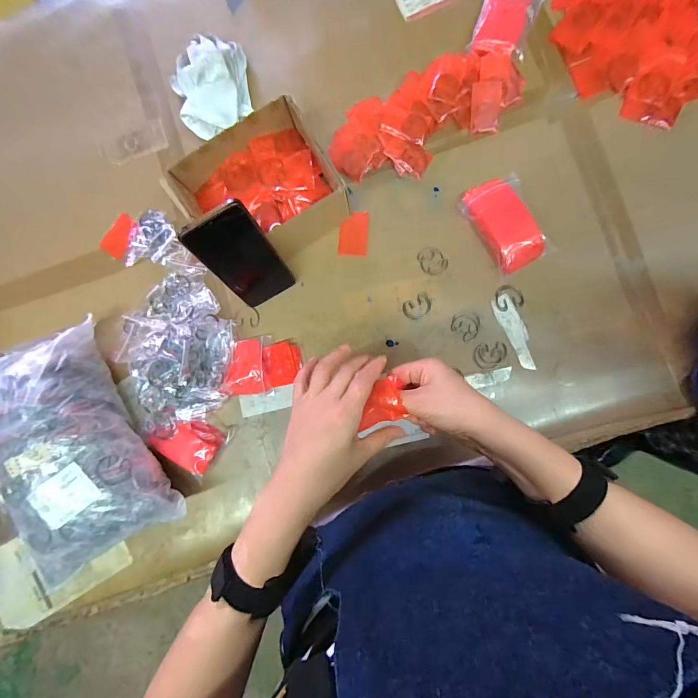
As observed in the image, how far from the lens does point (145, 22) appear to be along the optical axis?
56.9cm

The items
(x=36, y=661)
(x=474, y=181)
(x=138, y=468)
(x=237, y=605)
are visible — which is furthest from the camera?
(x=36, y=661)

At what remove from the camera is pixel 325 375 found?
35.9 centimetres

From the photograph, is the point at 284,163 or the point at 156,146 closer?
the point at 284,163

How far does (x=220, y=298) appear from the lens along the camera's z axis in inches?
21.13

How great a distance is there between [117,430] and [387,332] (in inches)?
14.94

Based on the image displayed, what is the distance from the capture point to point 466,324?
50.7 centimetres

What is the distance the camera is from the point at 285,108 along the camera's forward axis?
1.498 ft

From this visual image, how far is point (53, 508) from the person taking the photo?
42.2 cm

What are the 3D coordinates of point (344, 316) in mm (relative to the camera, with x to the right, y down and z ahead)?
(-6, -47, 521)

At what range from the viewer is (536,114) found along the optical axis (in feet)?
1.682

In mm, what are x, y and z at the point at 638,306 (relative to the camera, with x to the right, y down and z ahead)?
(395, -58, 496)

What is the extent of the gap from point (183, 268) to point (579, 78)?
2.073ft

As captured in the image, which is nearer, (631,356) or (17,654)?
(631,356)

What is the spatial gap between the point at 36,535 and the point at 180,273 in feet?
1.216

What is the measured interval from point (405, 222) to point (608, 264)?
28.3cm

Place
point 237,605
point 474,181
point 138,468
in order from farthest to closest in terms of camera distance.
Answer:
point 474,181 > point 138,468 > point 237,605

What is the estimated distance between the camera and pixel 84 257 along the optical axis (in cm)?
70.3

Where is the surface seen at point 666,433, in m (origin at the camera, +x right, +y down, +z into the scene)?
(0.732, 0.194, 0.837)

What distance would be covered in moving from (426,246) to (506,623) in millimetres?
443

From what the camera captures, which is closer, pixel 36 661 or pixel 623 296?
pixel 623 296

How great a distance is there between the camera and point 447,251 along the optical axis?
51.0cm

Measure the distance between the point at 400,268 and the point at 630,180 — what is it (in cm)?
33.3
